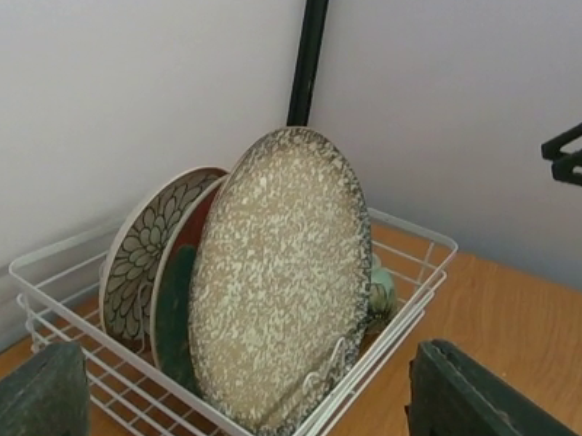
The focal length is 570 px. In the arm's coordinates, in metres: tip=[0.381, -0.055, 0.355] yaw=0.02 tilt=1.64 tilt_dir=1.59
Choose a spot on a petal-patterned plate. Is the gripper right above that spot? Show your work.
Petal-patterned plate: pixel (141, 262)
Going straight down, the gripper lands: below the picture
Offset right in the picture: about -0.075 m
Offset up in the picture: about 0.375 m
Picture right, in the arm's axes = (cos(yaw), sin(yaw)) = (cos(0.02), sin(0.02)) = (1.000, 0.020)
Picture up, in the arm's axes = (-sin(yaw), cos(yaw)) = (-0.020, 1.000)
Move = offset right * picture right + offset up * picture up = -0.075 * (1.000, 0.020) + 0.375 * (-0.020, 1.000) = (-0.082, 0.373) m
New position = tip + move = (0.381, -0.055) + (-0.082, 0.373) = (0.299, 0.318) m
Distance to move = sqrt((-0.082)^2 + 0.373^2) = 0.382 m
Lined up (within 0.02 m)? 0.382 >= 0.02, so no
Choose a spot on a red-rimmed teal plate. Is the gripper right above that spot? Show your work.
Red-rimmed teal plate: pixel (172, 320)
Going straight down, the gripper lands: below the picture
Offset right in the picture: about -0.037 m
Offset up in the picture: about 0.292 m
Picture right, in the arm's axes = (cos(yaw), sin(yaw)) = (cos(0.02), sin(0.02)) = (1.000, 0.020)
Picture up, in the arm's axes = (-sin(yaw), cos(yaw)) = (-0.020, 1.000)
Move = offset right * picture right + offset up * picture up = -0.037 * (1.000, 0.020) + 0.292 * (-0.020, 1.000) = (-0.043, 0.291) m
New position = tip + move = (0.381, -0.055) + (-0.043, 0.291) = (0.338, 0.236) m
Distance to move = sqrt((-0.043)^2 + 0.291^2) = 0.294 m
Lined up (within 0.02 m)? 0.294 >= 0.02, so no
